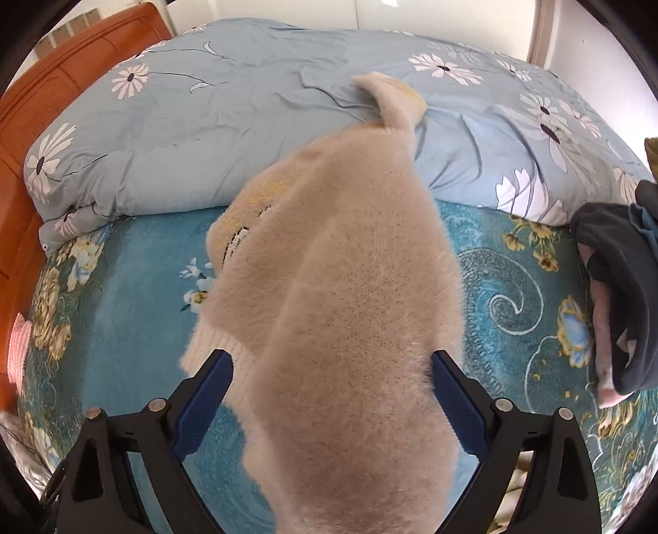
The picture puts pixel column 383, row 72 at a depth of 416 millimetres.
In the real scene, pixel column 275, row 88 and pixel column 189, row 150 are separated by 258 millimetres, point to point.
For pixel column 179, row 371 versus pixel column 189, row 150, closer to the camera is pixel column 179, row 371.
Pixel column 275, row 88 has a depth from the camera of 424 millimetres.
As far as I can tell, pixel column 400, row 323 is 121 millimetres from the camera.
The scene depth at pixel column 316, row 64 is 480 millimetres.
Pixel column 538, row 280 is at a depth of 223 millimetres.
